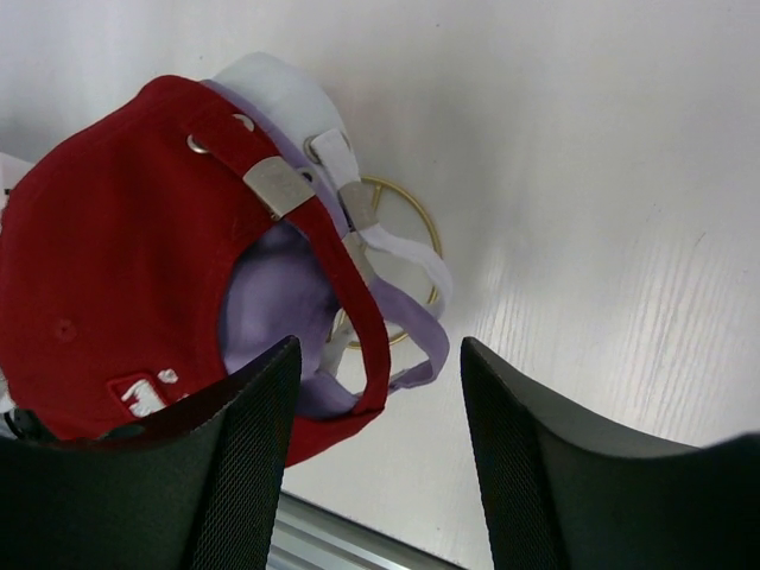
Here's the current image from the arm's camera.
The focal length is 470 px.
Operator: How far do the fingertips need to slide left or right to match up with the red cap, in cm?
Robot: Left 8.3 centimetres.
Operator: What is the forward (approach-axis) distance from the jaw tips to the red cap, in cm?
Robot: 2.9 centimetres.
